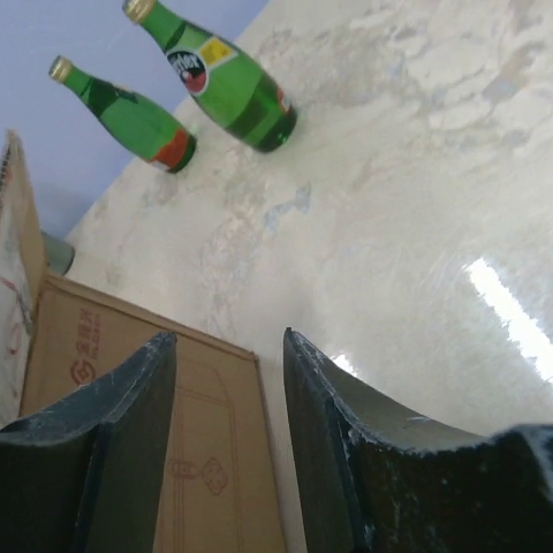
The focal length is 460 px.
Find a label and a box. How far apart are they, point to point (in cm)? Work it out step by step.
Label: at (192, 66), depth ≈ 39.1 cm
Box: at (52, 336), depth ≈ 24.4 cm
Offset across the image ≈ 22.6 cm
Depth offset = 39.1 - 24.4 = 14.7 cm
Distance = √(offset across the image² + depth offset²) = √(22.6² + 14.7²) = 27.0 cm
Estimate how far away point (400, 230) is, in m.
0.321
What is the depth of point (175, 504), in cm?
24.5
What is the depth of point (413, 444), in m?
0.061
